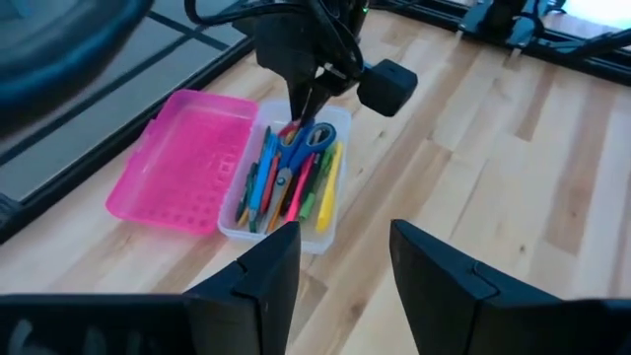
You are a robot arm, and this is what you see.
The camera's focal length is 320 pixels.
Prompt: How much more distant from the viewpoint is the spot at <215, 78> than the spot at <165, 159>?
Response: 11 centimetres

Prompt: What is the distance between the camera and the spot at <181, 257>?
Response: 37 centimetres

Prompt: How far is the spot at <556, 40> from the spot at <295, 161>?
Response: 56 centimetres

